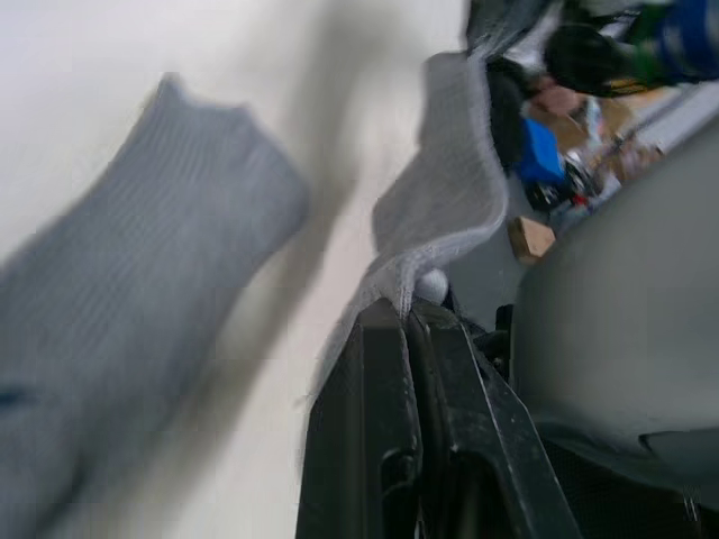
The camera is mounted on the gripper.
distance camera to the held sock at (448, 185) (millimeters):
129
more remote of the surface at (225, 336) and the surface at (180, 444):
surface at (225, 336)
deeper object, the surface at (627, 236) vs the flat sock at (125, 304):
surface at (627, 236)
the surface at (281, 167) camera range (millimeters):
263
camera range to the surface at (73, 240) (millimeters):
172
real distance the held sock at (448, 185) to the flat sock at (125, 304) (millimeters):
133
